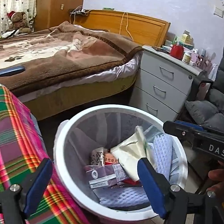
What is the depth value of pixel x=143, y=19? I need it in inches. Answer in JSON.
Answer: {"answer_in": 41.8}
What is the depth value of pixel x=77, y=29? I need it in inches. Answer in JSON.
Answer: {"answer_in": 45.1}
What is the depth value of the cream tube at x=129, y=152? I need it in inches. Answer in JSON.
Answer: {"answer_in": 9.5}
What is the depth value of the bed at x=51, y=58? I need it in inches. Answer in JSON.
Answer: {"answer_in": 24.6}
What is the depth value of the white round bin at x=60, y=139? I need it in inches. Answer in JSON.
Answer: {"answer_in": 8.2}
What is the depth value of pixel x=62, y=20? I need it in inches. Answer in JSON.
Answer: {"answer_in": 61.4}
